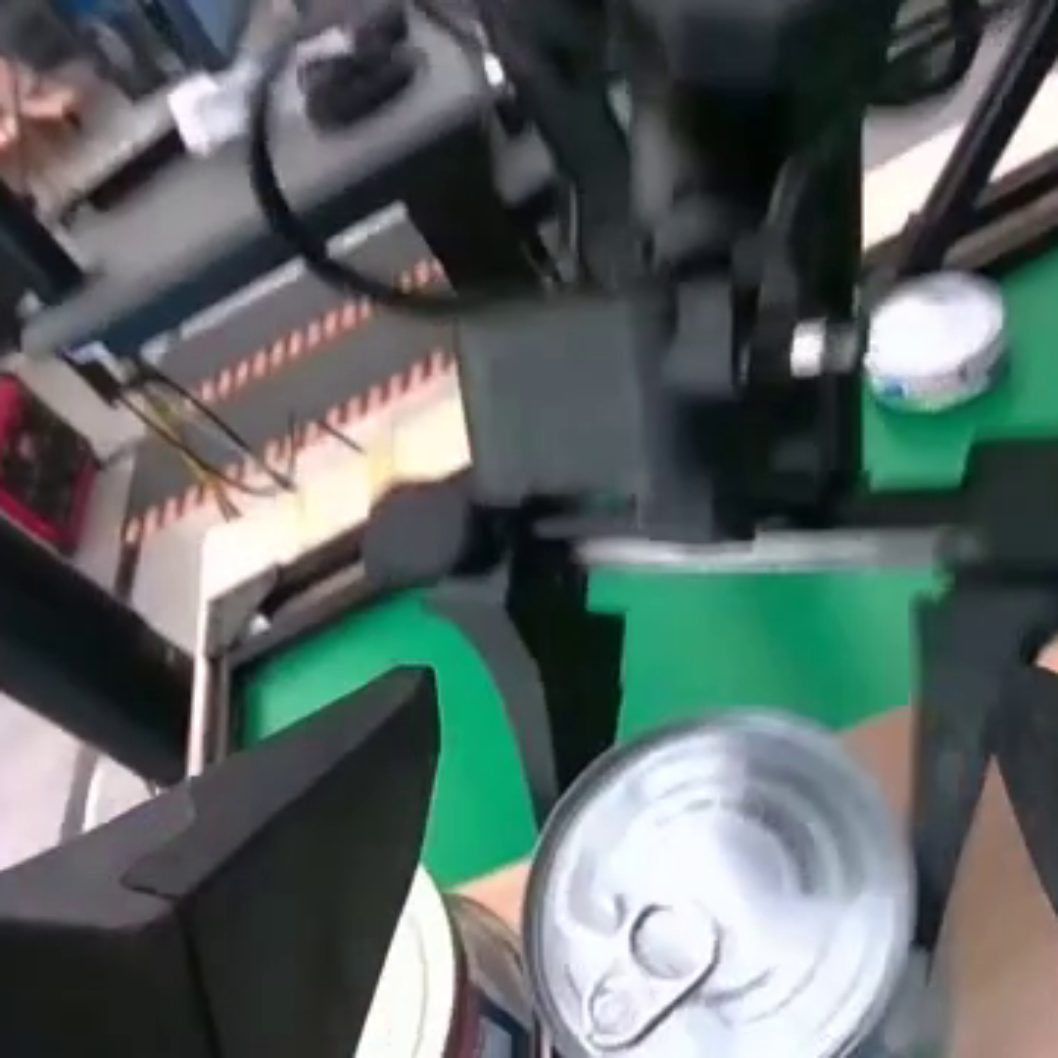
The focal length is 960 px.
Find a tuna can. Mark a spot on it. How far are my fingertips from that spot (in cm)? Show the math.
Where the fingertips would meet: at (722, 705), depth ≈ 11.0 cm
Tuna can: at (721, 883), depth ≈ 19.8 cm
Ahead = object depth - fingertip depth = 19.8 - 11.0 = 8.8 cm
Right of the fingertips ≈ 0.8 cm
Down from the fingertips ≈ 5.3 cm
Total distance = sqrt(ahead^2 + right^2 + down^2) = sqrt(8.8^2 + 0.8^2 + 5.3^2) = 10.3 cm
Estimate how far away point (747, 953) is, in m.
0.186
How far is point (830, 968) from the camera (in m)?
0.178
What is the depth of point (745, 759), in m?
0.215
